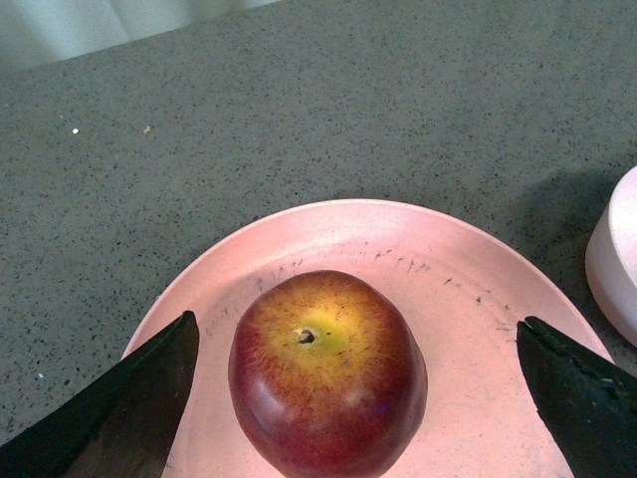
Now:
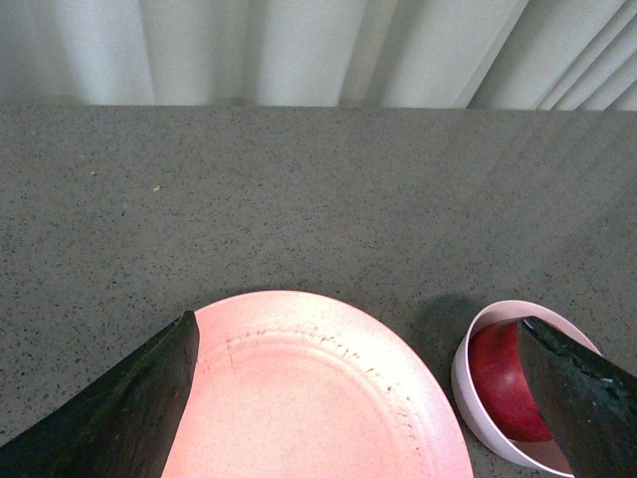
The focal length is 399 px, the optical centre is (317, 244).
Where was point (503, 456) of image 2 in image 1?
out of view
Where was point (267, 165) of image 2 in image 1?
[270, 72]
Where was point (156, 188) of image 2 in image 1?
[147, 129]
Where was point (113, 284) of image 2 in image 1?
[118, 245]
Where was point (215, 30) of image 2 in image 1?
out of view
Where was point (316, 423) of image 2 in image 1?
hidden
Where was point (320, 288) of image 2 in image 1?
[363, 195]
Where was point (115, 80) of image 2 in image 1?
[75, 19]
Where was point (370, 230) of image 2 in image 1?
[414, 113]
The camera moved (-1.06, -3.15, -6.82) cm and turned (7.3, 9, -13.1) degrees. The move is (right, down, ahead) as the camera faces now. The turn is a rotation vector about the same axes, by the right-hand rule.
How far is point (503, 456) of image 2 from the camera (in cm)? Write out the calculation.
Same point in image 1: out of view, so can't triangulate
Estimated depth ≈ 26.9 cm
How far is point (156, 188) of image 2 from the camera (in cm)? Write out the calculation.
Same point in image 1: (147, 129)
Lens distortion: small
With the camera's turn undone = (147, 129) rotated by (-7.3, -9, 13.1) degrees = (102, 132)
Parallax in y = 132 - 188 = -56 px
Pixels from centre = 132 - 244 = -112 px
Depth = (focal length · move down - pixels from centre · move ahead) / parallax = (399 · (-3.15) - (-112) · (-6.82)) / (-56) = (-1256.85 - 763.84) / (-56) = -2020.69 / (-56) = 36.1 cm
